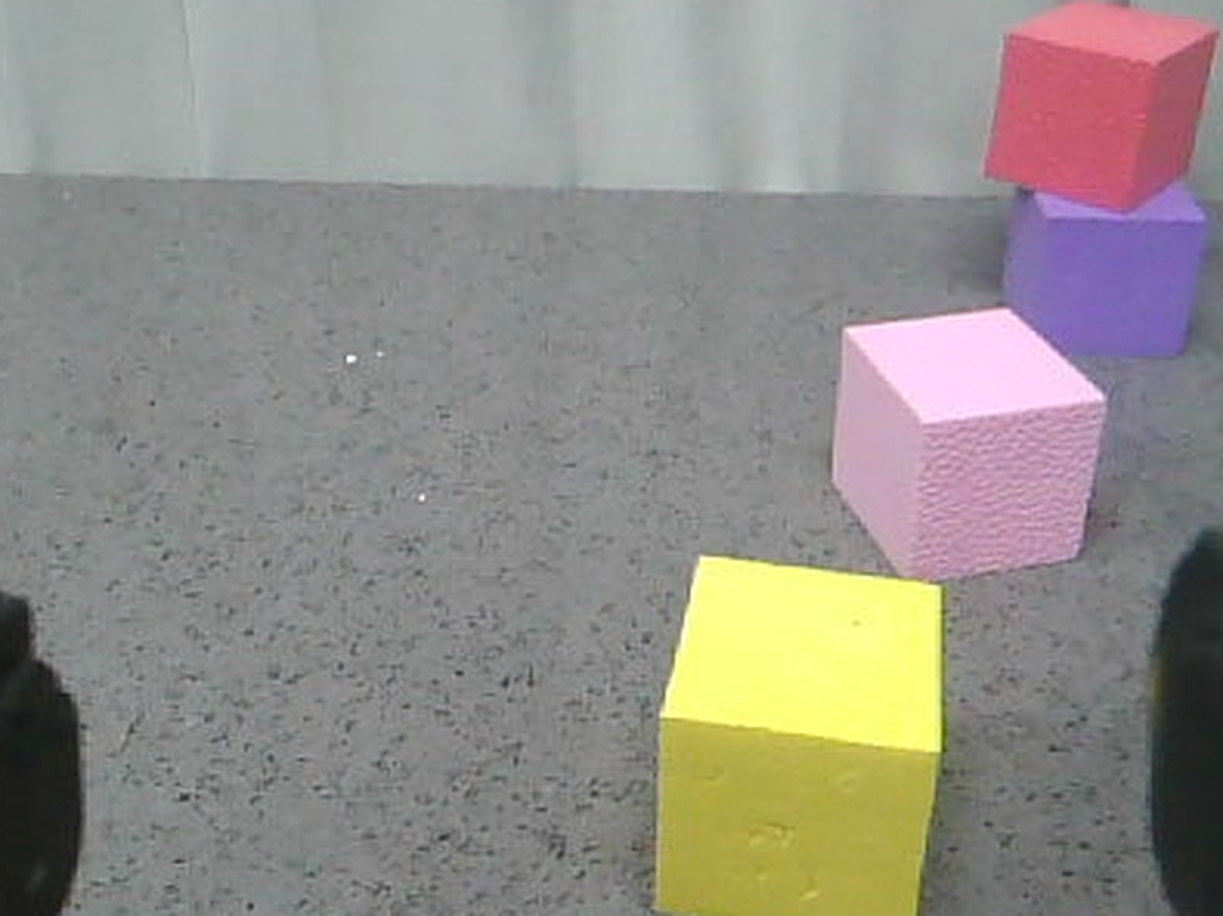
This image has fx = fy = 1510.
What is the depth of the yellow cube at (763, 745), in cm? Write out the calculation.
Actual size: about 5.9 cm
Opposite edges: (662, 732), (935, 769)
Apparent size = sqrt((935 - 662)^2 + (769 - 732)^2) = 275 px
Depth = focal length * actual size / apparent size = 1510 * 5.9 / 275 = 32.4 cm
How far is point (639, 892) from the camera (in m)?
0.364
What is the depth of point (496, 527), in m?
0.494
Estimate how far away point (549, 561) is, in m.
0.478
